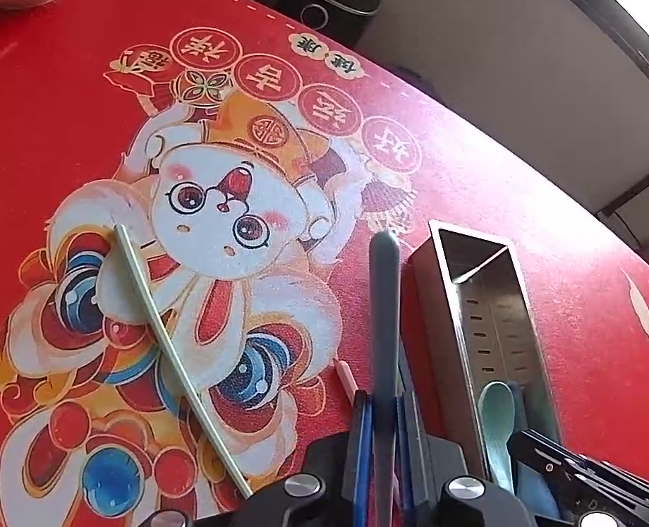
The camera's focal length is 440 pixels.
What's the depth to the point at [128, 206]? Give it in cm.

About 27.7cm.

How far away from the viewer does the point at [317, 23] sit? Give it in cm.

About 91.3cm.

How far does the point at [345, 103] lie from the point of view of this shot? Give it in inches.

About 17.2in.

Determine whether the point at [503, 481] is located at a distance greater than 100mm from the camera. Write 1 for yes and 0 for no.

1

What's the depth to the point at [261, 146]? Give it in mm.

About 355mm.

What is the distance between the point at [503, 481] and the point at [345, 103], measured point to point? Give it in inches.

About 15.1in.

